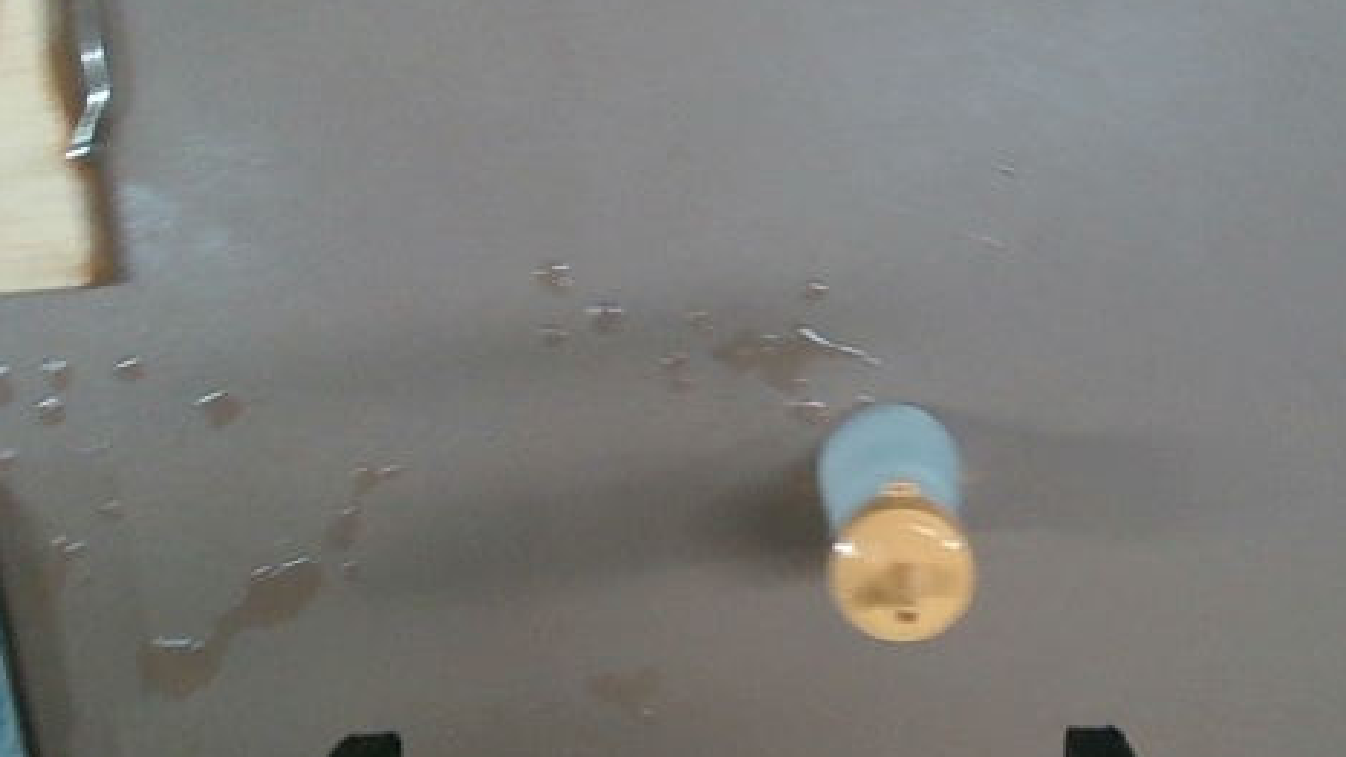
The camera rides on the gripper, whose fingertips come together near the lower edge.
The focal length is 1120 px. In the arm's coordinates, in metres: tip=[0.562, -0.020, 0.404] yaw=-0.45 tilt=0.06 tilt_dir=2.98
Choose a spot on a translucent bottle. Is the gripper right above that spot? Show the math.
Translucent bottle: pixel (899, 570)
Where the gripper would land: (831, 346)
Error right in the image ≈ 0.030 m
Error up in the image ≈ -0.061 m
Image right, in the arm's axes = (cos(yaw), sin(yaw)) = (cos(-0.45), sin(-0.45)) = (0.900, -0.435)
Image up, in the arm's axes = (-sin(yaw), cos(yaw)) = (0.435, 0.900)
Move = error right × image right + error up × image up = 0.030 × (0.900, -0.435) + (-0.061) × (0.435, 0.900) = (0.000, -0.068) m
New position = tip + move = (0.562, -0.020) + (0.000, -0.068) = (0.562, -0.088) m
Distance to move = √(0.000² + (-0.068)²) = 0.068 m
Lined up (within 0.02 m)? 0.068 ≥ 0.02, so no
